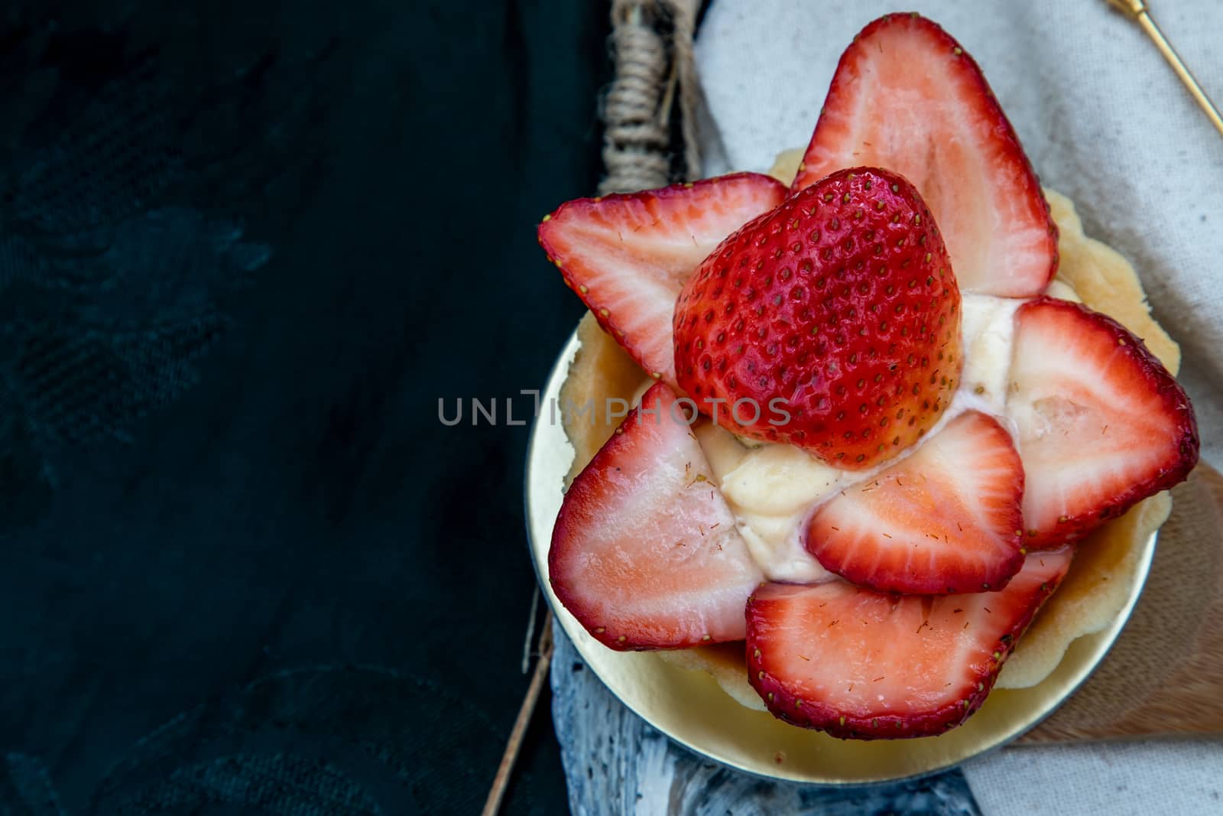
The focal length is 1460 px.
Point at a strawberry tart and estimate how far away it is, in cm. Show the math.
Location: (862, 411)
Opposite edges: (780, 715), (960, 49)
Apparent size = √((960 - 780)² + (715 - 49)²) = 690 px
Physical size ≈ 9.3 cm
Distance from the camera = focal length × physical size / apparent size = 1460 × 9.3 / 690 = 19.7 cm
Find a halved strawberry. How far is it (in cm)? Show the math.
Location: (887, 651)
Opposite edges: (750, 675), (1055, 587)
Apparent size = √((1055 - 750)² + (675 - 587)²) = 317 px
Physical size ≈ 4.2 cm
Distance from the camera = focal length × physical size / apparent size = 1460 × 4.2 / 317 = 19.3 cm
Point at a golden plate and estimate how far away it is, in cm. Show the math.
Location: (756, 730)
Opposite edges: (536, 569), (996, 746)
Apparent size = √((996 - 536)² + (746 - 569)²) = 493 px
Physical size ≈ 7.4 cm
Distance from the camera = focal length × physical size / apparent size = 1460 × 7.4 / 493 = 21.9 cm
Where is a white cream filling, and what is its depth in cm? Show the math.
Location: (811, 482)
Opposite edges: (738, 522), (1072, 291)
Apparent size = √((1072 - 738)² + (522 - 291)²) = 406 px
Physical size ≈ 5.6 cm
Distance from the camera = focal length × physical size / apparent size = 1460 × 5.6 / 406 = 20.1 cm
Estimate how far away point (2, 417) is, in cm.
27.3
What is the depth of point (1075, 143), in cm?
24.5
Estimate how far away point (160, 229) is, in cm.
28.0
